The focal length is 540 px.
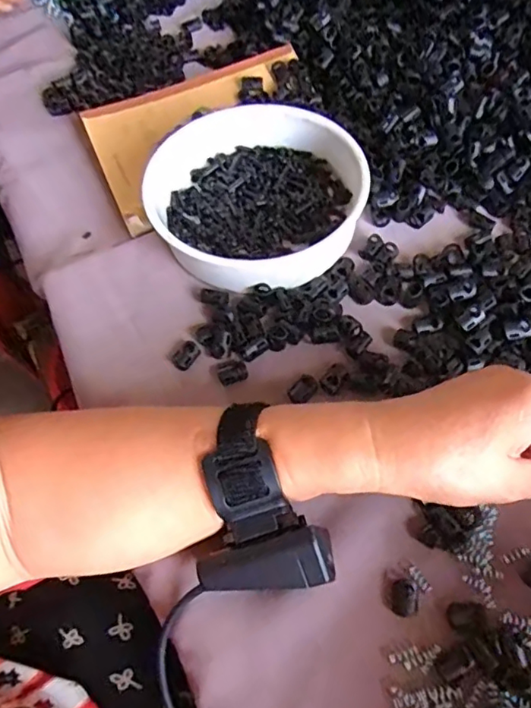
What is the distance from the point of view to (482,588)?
0.300 meters

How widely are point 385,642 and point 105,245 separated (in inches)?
13.81

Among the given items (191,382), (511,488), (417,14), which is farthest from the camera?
(417,14)

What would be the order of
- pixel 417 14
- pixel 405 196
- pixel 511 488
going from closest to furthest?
1. pixel 511 488
2. pixel 405 196
3. pixel 417 14

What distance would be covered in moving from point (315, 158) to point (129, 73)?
0.228m

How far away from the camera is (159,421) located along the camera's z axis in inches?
11.74

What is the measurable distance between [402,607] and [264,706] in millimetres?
91

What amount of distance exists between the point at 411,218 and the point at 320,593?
28.4 cm

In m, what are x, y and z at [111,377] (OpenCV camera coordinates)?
(-0.106, 0.017, 0.386)

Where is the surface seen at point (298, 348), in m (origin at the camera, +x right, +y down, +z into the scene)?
(0.024, -0.003, 0.381)

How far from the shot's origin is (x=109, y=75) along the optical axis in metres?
0.550

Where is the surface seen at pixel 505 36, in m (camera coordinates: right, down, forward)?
(0.208, -0.274, 0.464)

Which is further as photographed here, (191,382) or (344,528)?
(191,382)

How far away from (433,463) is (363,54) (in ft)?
1.340

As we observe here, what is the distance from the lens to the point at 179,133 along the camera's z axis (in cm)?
43.8

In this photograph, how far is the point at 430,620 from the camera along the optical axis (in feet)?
0.971

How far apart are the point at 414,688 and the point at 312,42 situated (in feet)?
1.745

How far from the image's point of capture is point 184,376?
0.381m

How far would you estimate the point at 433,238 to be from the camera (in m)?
0.420

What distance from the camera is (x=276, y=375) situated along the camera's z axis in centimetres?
37.4

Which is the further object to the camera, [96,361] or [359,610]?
[96,361]

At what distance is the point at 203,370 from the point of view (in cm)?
38.1

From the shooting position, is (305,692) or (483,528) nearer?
(305,692)
